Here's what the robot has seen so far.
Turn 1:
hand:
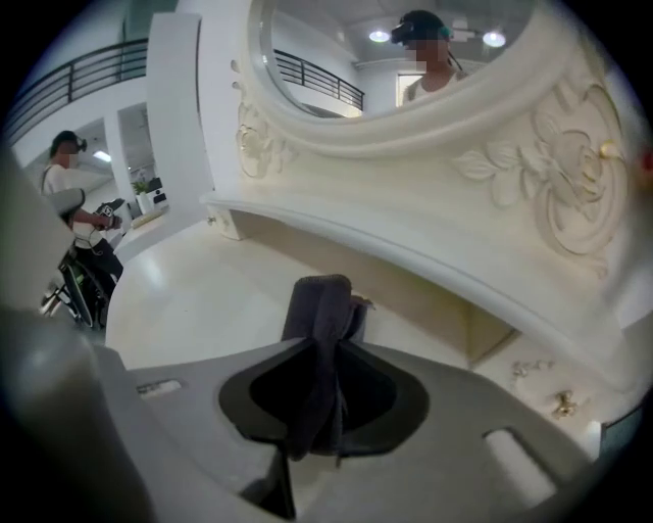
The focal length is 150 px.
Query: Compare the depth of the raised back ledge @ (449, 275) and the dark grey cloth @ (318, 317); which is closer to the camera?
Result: the raised back ledge
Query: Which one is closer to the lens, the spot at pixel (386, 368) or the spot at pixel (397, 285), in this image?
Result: the spot at pixel (386, 368)
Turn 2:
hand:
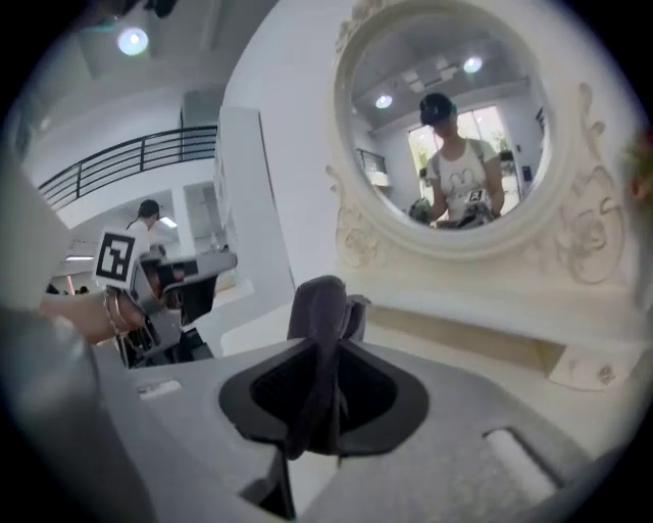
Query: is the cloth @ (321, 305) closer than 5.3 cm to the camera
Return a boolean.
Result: false
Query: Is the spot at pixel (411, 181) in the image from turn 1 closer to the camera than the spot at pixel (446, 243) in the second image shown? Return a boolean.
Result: true
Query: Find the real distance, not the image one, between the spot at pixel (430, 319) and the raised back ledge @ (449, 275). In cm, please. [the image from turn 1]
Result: around 10.1 cm
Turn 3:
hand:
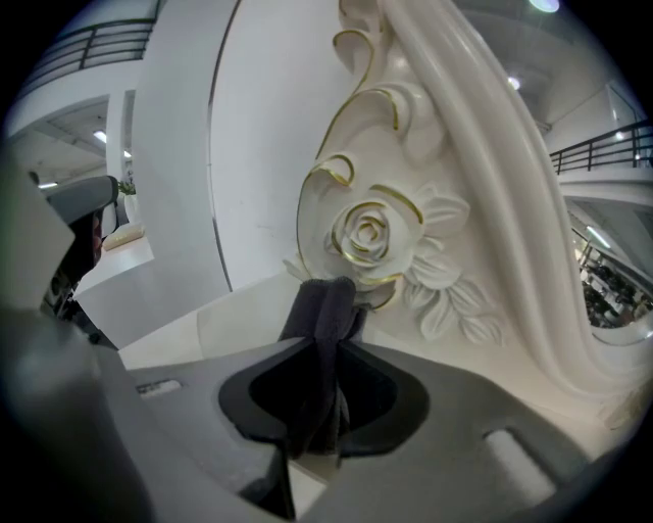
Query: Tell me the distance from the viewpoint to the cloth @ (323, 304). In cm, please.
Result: around 11.7 cm
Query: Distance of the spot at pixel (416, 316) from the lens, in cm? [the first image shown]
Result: around 14.8 cm
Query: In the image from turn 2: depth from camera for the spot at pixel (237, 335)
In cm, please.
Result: around 41.0 cm
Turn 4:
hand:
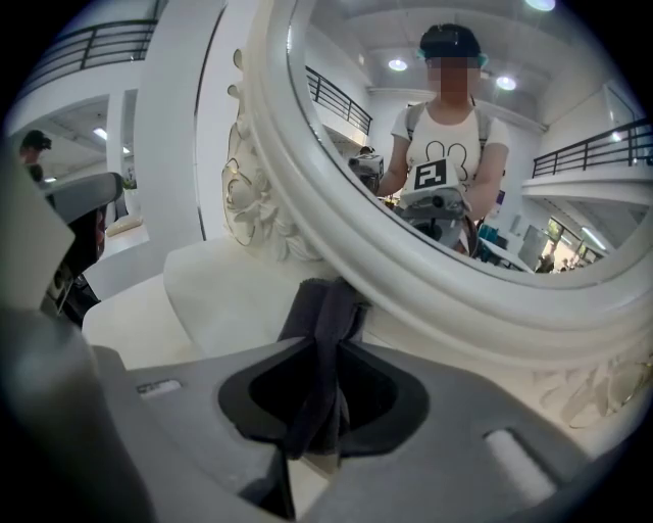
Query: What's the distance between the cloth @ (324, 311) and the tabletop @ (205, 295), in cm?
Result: around 16.7 cm
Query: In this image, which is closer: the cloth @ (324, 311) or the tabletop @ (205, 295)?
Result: the cloth
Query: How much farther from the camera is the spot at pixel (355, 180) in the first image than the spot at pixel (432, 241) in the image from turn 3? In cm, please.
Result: 10.4 cm
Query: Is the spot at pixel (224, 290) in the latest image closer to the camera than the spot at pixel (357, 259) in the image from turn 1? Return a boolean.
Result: true
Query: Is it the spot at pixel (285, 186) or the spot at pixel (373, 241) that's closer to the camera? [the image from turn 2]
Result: the spot at pixel (373, 241)
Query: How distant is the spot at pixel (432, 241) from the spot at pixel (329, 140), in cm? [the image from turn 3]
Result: around 11.4 cm
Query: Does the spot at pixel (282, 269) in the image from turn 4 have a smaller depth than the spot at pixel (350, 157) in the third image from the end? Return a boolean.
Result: true
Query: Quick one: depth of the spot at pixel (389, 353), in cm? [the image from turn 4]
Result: around 7.8 cm
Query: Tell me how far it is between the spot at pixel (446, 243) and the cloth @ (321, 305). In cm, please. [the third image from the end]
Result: around 27.2 cm
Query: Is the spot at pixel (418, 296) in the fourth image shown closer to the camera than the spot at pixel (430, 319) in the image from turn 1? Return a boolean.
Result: true
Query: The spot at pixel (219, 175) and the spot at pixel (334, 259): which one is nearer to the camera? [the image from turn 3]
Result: the spot at pixel (334, 259)
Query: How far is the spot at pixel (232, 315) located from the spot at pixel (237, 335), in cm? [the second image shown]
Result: around 41.4 cm
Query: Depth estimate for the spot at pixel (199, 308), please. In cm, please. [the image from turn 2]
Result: around 18.7 cm
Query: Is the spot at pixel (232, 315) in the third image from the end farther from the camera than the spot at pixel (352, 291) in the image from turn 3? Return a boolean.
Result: true
